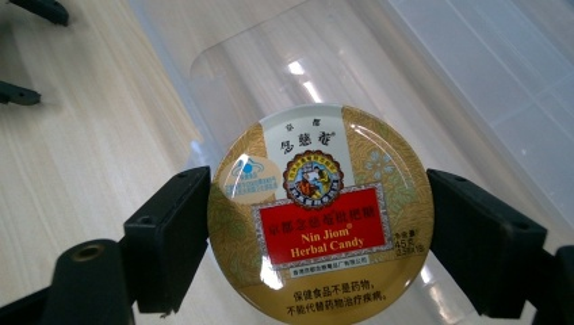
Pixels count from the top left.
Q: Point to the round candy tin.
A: 320,209
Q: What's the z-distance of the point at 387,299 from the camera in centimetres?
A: around 7.7 cm
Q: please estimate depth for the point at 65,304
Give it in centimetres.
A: around 4.7 cm
